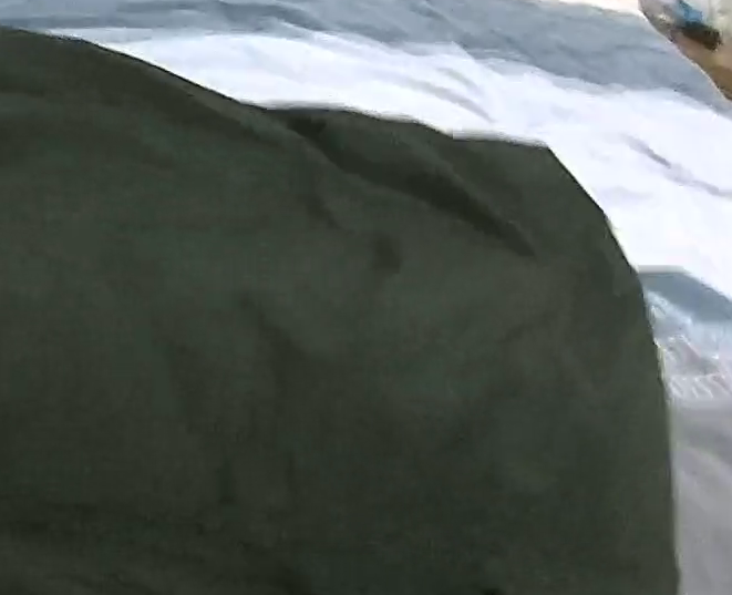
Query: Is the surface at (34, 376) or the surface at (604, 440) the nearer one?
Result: The surface at (34, 376).
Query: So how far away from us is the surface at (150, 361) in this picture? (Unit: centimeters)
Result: 13.1 centimeters.
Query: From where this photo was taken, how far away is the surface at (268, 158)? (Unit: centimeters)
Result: 18.2 centimeters.
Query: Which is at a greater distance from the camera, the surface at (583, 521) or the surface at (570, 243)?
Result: The surface at (570, 243).
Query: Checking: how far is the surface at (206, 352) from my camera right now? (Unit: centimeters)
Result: 13.5 centimeters.
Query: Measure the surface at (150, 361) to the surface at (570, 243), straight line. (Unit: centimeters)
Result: 12.3 centimeters.
